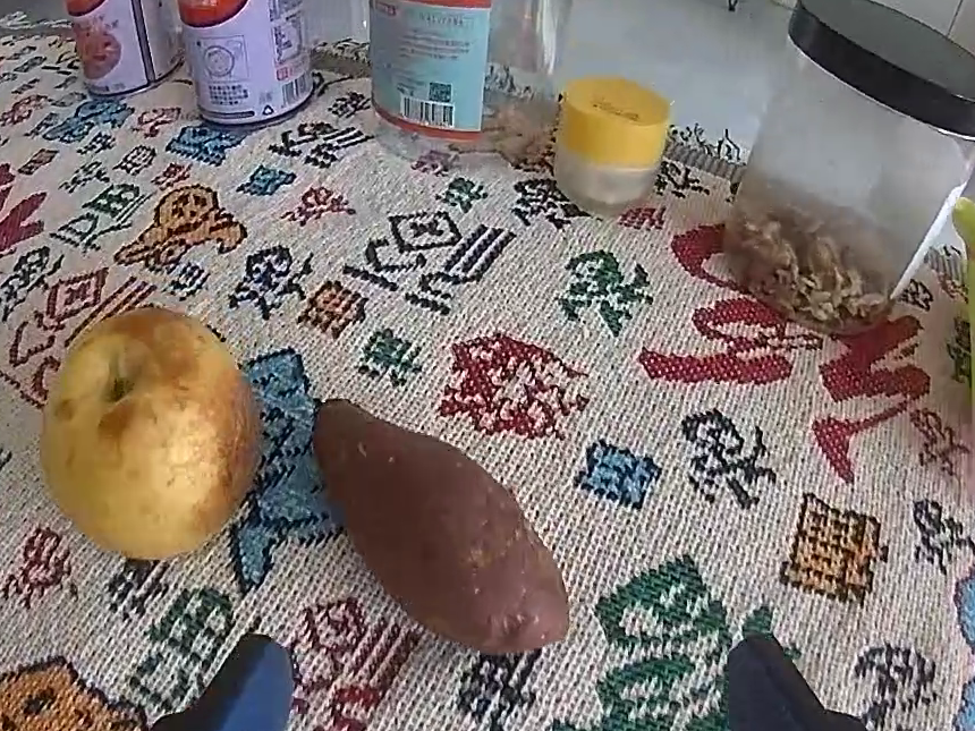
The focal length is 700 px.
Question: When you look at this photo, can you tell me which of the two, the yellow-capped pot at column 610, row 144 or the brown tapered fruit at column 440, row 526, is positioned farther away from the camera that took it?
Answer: The yellow-capped pot.

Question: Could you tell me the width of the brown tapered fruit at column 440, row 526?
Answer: 3.9 cm.

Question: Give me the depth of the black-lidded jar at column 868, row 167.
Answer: 20.5 cm.

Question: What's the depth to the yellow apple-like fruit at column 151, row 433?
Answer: 15.2 cm.

